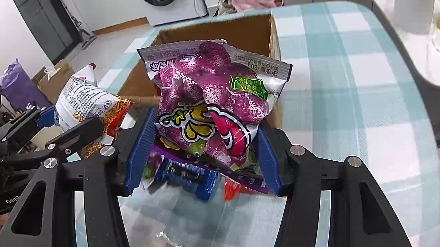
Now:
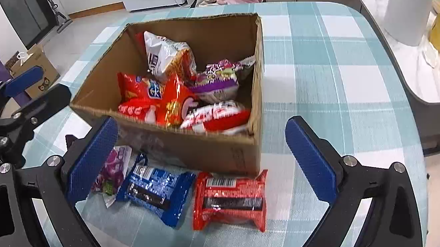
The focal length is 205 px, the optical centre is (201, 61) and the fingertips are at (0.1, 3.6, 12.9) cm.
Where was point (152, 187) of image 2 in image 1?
[188, 165]
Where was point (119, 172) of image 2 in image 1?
[158, 155]
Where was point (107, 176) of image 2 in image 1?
[148, 159]
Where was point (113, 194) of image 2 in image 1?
[151, 177]
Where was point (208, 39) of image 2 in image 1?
[229, 39]
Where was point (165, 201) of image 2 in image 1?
[199, 176]
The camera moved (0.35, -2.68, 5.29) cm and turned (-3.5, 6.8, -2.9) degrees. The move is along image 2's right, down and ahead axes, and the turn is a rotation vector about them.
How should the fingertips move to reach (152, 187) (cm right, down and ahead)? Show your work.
Match in image 1: (188, 165)
Lens distortion: too large to triangulate
Depth ≈ 20.4 cm
Right of the camera ≈ -5.8 cm
Down from the camera ≈ 14.9 cm
Offset = (right, down, depth) - fingertips = (-5.8, 14.9, 20.4) - (0.1, 3.6, 12.9) = (-5.9, 11.3, 7.5) cm
Would closing now pinch that exact spot? no
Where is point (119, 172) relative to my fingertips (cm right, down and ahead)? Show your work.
Match in image 1: (158, 155)
Lens distortion: too large to triangulate
Depth ≈ 22.3 cm
Right of the camera ≈ -10.7 cm
Down from the camera ≈ 14.4 cm
Offset = (right, down, depth) - fingertips = (-10.7, 14.4, 22.3) - (0.1, 3.6, 12.9) = (-10.8, 10.8, 9.4) cm
Would closing now pinch that exact spot? no
